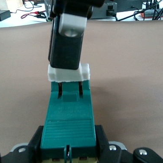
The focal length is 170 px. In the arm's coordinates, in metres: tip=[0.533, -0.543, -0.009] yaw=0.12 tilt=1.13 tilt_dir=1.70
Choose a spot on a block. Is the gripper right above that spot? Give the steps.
Block: at (69, 112)
Going straight down, the gripper lands at: (71, 134)
Error right in the image ≈ 0.001 m
Error up in the image ≈ -0.003 m
Image right, in the arm's axes = (cos(yaw), sin(yaw)) = (cos(0.12), sin(0.12)) = (0.993, 0.120)
Image up, in the arm's axes = (-sin(yaw), cos(yaw)) = (-0.120, 0.993)
Move = error right × image right + error up × image up = 0.001 × (0.993, 0.120) + (-0.003) × (-0.120, 0.993) = (0.001, -0.003) m
New position = tip + move = (0.533, -0.543) + (0.001, -0.003) = (0.534, -0.546) m
Distance to move = √(0.001² + (-0.003)²) = 0.003 m
Lined up (within 0.02 m)? 0.003 < 0.02, so yes
